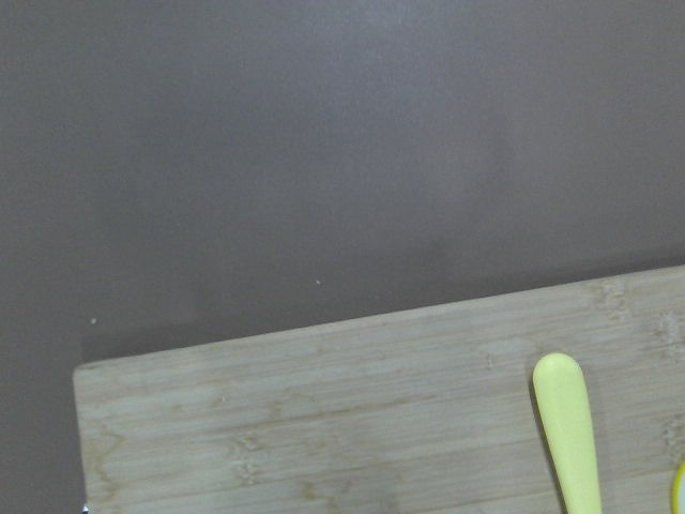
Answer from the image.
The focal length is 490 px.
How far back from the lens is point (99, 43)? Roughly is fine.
26 centimeters

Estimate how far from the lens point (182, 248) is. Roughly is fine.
25 centimeters

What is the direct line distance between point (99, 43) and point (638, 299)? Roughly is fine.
30 centimeters

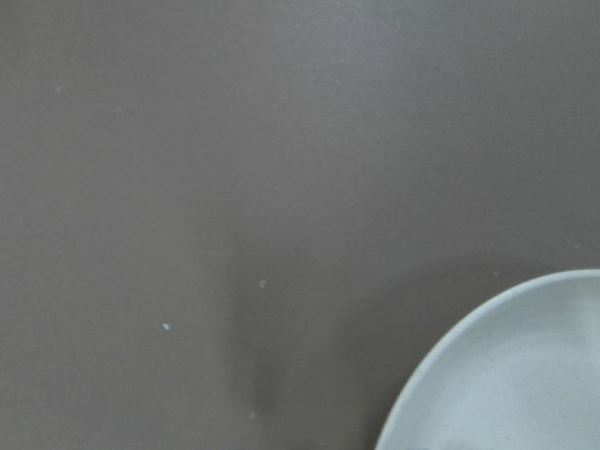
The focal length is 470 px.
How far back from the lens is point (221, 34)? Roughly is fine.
20 centimeters

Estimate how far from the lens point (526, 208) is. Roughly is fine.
22 centimeters

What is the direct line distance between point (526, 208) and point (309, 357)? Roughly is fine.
12 centimeters

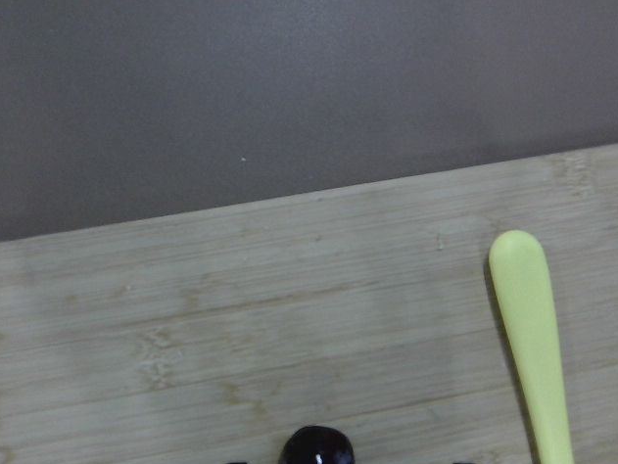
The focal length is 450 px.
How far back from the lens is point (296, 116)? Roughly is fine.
19 centimeters

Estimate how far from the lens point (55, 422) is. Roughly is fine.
17 centimeters

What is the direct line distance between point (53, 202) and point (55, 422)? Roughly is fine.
9 centimeters

